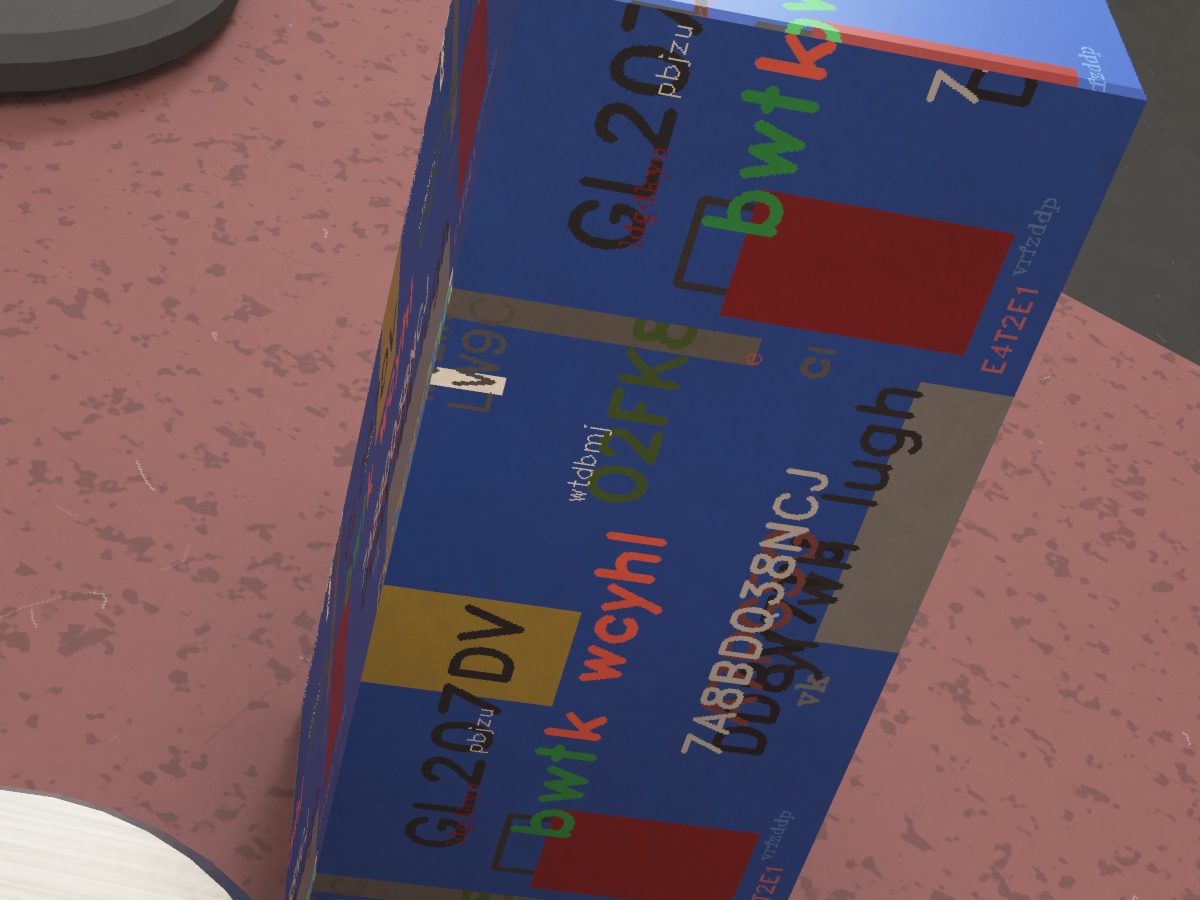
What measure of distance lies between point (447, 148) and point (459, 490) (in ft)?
0.15

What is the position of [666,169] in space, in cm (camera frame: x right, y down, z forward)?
(0.7, -3.1, 25.0)

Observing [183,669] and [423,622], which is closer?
[423,622]

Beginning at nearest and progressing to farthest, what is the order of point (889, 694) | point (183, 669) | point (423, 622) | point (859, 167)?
point (859, 167) < point (423, 622) < point (183, 669) < point (889, 694)

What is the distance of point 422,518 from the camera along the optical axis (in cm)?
28.2

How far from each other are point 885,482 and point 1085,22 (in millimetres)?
62

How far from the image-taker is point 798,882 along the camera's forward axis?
1.358 ft

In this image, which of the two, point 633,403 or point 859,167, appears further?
point 633,403

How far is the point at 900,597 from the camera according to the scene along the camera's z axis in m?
0.29

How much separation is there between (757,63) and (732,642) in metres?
0.09

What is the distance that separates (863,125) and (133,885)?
0.12 meters

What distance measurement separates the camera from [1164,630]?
1.616 ft

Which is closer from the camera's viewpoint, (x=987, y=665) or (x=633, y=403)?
(x=633, y=403)

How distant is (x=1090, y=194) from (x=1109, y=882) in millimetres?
214

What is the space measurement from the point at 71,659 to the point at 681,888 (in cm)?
13.9

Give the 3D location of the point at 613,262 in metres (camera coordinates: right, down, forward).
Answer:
(0.002, -0.021, 0.258)

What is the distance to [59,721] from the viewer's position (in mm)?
403

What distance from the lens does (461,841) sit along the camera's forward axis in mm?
323

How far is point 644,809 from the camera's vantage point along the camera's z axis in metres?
0.32

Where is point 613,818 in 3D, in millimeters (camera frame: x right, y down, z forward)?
(2, 53, 321)

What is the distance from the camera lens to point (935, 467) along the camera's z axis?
0.918 ft

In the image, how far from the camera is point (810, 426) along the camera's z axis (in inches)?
10.82

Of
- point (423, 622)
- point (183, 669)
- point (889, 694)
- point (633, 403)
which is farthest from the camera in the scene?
point (889, 694)
